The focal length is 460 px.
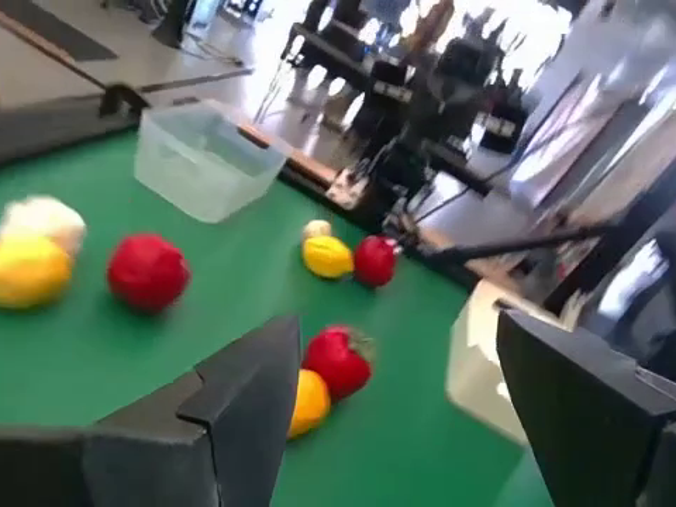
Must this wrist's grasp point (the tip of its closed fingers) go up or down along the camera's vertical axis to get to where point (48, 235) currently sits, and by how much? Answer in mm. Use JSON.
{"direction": "up", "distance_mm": 35}

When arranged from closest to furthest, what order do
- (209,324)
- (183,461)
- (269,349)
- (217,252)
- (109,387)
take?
(183,461)
(269,349)
(109,387)
(209,324)
(217,252)

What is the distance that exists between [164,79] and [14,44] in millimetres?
796

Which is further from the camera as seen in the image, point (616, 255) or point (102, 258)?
point (616, 255)

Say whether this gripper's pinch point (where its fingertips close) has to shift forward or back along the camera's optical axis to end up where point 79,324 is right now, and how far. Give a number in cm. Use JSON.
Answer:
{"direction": "forward", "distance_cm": 26.9}

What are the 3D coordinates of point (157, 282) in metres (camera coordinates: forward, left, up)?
(0.388, 0.151, -0.024)

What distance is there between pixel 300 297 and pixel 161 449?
19.76 inches

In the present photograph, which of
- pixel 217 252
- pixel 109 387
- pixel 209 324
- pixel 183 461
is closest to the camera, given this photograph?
pixel 183 461

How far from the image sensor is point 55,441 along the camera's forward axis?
3.6 centimetres

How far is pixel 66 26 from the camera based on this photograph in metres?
2.872

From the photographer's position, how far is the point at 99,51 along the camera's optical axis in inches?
110.89

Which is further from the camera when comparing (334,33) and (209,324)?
(334,33)

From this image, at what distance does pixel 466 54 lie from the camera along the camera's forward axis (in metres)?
0.523

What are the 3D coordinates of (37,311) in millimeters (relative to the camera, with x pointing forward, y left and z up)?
(369, 238, -46)

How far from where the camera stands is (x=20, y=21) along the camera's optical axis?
2.643 metres

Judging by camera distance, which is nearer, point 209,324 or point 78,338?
point 78,338

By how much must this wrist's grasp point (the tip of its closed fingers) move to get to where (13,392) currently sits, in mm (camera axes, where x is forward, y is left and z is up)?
(204, 233, -73)

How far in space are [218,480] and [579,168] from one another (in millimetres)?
3582

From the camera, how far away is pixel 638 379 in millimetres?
67

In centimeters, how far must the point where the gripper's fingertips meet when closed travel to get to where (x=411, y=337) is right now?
50.3

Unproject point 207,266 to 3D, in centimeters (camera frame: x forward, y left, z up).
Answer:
(51.1, 14.3, -1.5)

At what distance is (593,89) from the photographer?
2.993m

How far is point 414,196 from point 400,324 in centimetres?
25.2

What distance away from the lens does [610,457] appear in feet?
0.210

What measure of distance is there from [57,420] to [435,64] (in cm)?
51.0

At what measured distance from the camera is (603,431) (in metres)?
0.066

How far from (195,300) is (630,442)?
1.446ft
